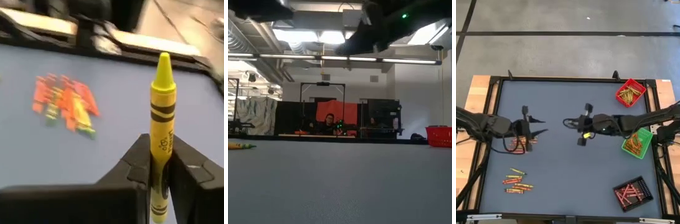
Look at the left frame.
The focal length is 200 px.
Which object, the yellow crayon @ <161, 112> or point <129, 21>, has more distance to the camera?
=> Point <129, 21> sits farther back.
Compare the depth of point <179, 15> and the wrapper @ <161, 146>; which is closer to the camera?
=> The wrapper @ <161, 146> is in front.
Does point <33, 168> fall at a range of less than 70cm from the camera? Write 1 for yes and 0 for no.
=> 1
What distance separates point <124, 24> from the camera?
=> The camera is 258.6cm from point <124, 24>.
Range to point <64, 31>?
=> Point <64, 31> sits about 54.4cm away.
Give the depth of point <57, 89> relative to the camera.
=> 40.0cm from the camera.
